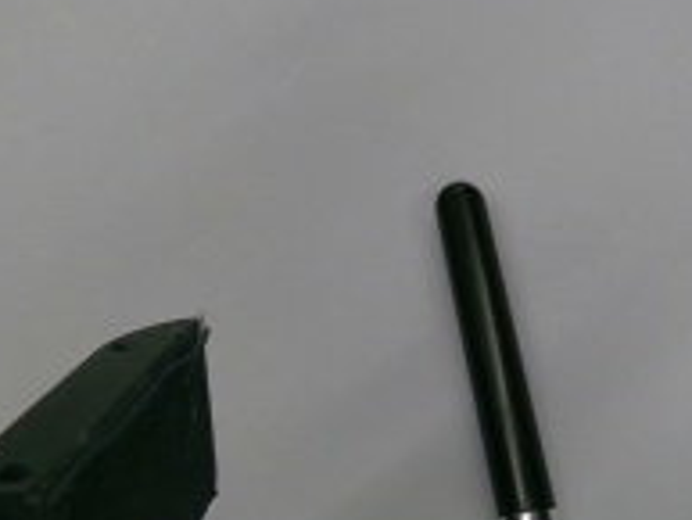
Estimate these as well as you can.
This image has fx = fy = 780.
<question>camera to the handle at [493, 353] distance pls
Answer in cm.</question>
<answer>Somewhere near 16 centimetres.</answer>
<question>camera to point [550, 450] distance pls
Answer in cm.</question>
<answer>Somewhere near 16 centimetres.</answer>
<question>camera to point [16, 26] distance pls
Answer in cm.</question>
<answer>Somewhere near 24 centimetres.</answer>
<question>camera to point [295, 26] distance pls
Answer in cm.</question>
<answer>Somewhere near 21 centimetres.</answer>
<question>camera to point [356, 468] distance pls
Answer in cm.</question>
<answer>Somewhere near 17 centimetres.</answer>
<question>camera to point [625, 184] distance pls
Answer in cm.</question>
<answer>Somewhere near 17 centimetres.</answer>
